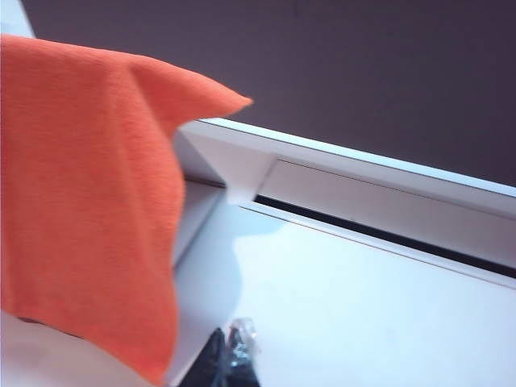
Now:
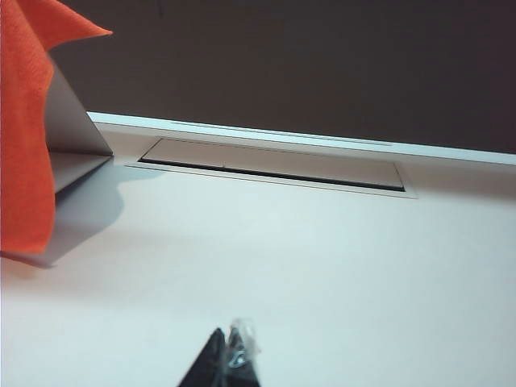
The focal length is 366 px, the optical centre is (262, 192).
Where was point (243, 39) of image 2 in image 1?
[403, 55]
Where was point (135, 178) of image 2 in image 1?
[251, 232]
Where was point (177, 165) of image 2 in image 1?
[298, 213]
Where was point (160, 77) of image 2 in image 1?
[283, 89]
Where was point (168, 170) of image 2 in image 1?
[289, 220]
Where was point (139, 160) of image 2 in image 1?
[256, 197]
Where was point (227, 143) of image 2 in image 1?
[355, 174]
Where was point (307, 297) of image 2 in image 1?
out of view
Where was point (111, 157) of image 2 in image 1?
[225, 189]
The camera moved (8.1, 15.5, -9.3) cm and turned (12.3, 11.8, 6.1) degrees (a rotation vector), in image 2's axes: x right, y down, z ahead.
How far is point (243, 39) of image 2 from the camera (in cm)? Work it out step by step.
In image 1: (403, 55)
Lens distortion: small
With the camera's turn undone = (403, 55) rotated by (-12.3, -11.8, -6.1) degrees = (307, 135)
Shift in y = 135 - 39 = 96 px
Pixels from centre = 135 - 192 = -57 px
Depth = (focal length * move down - pixels from centre * move ahead) / shift = (366 * 15.5 - (-57) * (-9.3)) / 96 = (5673 - 530.1) / 96 = 5142.9 / 96 = 53.6 cm
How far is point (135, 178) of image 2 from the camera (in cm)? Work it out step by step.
In image 1: (251, 232)
Lens distortion: small
With the camera's turn undone = (251, 232) rotated by (-12.3, -11.8, -6.1) degrees = (180, 322)
Shift in y = 322 - 178 = 144 px
Pixels from centre = 322 - 192 = 130 px
Depth = (focal length * move down - pixels from centre * move ahead) / shift = (366 * 15.5 - 130 * (-9.3)) / 144 = (5673 - (-1209)) / 144 = 6882 / 144 = 47.8 cm
